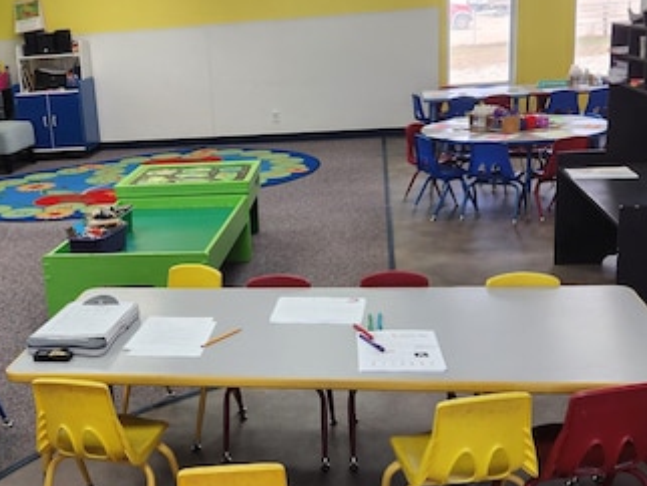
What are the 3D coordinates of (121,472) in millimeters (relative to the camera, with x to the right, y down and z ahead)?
(-859, 980, 3407)

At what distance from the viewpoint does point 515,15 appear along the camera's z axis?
11.4 meters

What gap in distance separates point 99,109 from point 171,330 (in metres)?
9.55

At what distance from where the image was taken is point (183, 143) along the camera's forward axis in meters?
12.0

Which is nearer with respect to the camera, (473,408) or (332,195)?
(473,408)

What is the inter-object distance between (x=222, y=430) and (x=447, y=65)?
8769 millimetres

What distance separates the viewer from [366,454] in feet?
11.7

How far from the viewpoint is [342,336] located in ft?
9.67

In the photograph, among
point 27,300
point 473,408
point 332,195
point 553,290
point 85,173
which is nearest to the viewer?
point 473,408

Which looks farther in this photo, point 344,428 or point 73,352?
point 344,428

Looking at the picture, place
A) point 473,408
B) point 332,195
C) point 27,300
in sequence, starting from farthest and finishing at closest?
1. point 332,195
2. point 27,300
3. point 473,408

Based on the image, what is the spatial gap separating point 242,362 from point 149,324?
1.78 ft

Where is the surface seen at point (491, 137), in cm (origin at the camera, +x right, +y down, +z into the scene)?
(137, -89, 714)

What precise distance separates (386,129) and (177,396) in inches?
322

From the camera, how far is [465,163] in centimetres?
766

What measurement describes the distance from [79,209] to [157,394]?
440 cm

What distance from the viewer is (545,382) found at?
263cm

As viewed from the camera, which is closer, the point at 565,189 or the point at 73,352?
the point at 73,352

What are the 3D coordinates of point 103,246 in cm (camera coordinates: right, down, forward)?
(-128, 2, 462)

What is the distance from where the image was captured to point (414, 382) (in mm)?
2603

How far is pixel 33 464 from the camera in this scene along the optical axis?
3.43 m

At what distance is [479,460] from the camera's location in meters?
2.63

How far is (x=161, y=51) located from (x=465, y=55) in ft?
13.9
